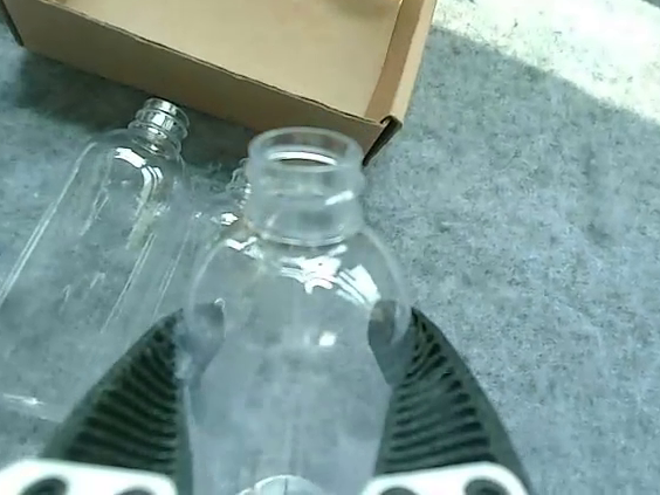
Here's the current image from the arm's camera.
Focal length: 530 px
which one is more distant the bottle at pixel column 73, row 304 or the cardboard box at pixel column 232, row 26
I'd go with the cardboard box.
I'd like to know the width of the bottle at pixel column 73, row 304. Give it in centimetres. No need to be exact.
Around 5 centimetres across.
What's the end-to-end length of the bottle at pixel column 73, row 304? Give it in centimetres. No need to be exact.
11 centimetres or so.
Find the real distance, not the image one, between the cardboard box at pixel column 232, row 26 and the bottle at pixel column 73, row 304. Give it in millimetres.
~136 millimetres
